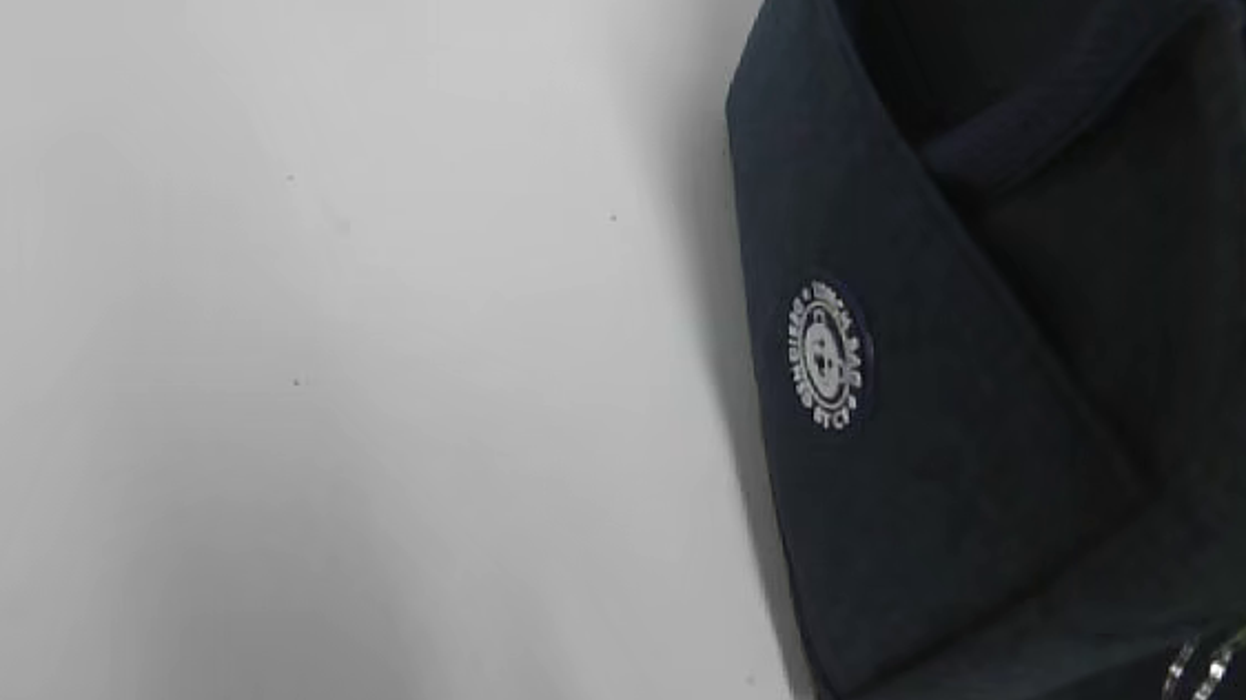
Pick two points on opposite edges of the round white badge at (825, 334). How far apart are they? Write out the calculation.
Actual size: about 3.6 cm
Opposite edges: (825, 282), (825, 428)
Apparent size = 428 - 282 = 146 px
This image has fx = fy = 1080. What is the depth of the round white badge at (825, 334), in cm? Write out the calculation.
Distance from the camera = focal length * actual size / apparent size = 1080 * 3.6 / 146 = 26.6 cm
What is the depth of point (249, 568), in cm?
29.8
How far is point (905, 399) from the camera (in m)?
0.236
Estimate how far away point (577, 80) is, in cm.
37.7
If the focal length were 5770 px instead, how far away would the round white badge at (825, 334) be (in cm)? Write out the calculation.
Distance from the camera = focal length * actual size / apparent size = 5770 * 3.6 / 146 = 142.3 cm
